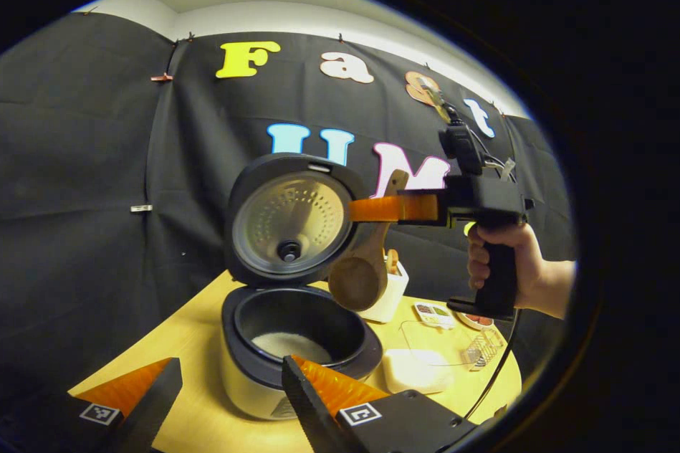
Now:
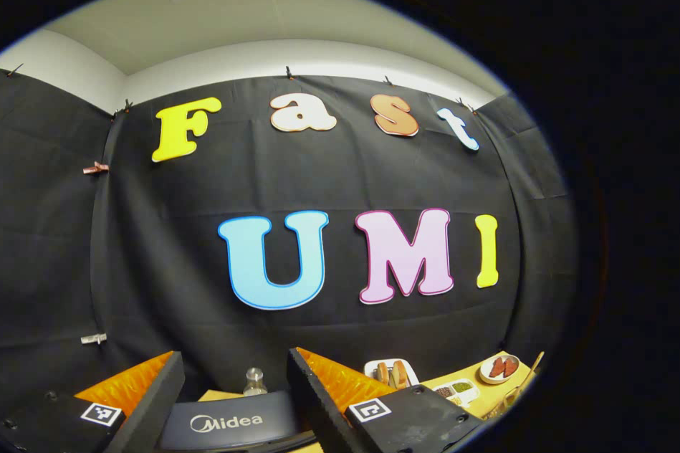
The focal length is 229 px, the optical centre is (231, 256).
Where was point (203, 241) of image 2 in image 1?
[253, 135]
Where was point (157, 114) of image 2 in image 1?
[222, 46]
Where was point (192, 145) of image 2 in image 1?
[252, 71]
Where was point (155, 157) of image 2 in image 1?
[218, 74]
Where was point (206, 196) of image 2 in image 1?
[260, 105]
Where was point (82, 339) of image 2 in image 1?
[131, 208]
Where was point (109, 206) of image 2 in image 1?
[171, 104]
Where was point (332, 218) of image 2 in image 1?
[356, 139]
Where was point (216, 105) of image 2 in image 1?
[276, 48]
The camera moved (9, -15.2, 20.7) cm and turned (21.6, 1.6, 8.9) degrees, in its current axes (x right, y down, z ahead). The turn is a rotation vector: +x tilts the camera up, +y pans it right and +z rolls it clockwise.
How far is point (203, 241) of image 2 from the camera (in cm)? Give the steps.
Match in image 1: (253, 135)
Lens distortion: too large to triangulate
Depth ≈ 69.2 cm
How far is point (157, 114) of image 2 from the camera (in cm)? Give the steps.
Match in image 1: (222, 46)
Lens distortion: too large to triangulate
Depth ≈ 79.6 cm
